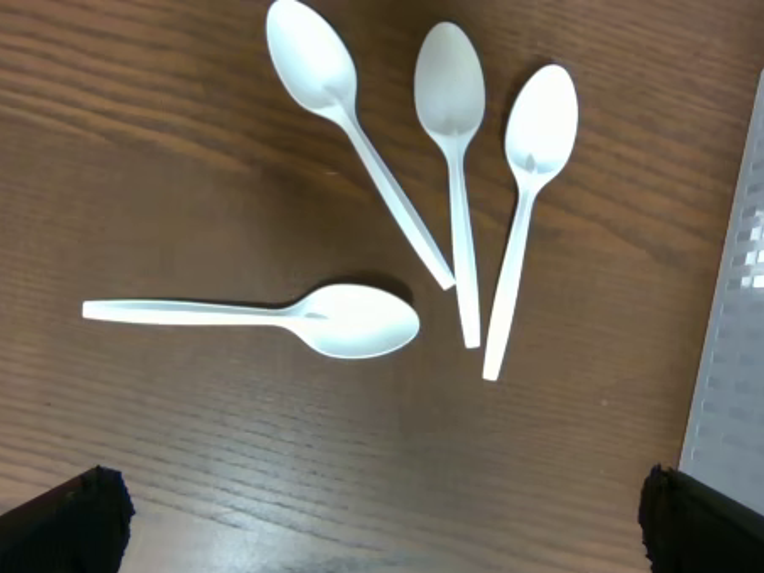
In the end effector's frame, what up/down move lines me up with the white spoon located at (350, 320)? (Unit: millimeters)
down: 59 millimeters

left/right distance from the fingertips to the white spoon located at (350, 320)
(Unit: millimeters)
left: 14 millimeters

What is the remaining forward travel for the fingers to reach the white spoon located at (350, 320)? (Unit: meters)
0.178 meters

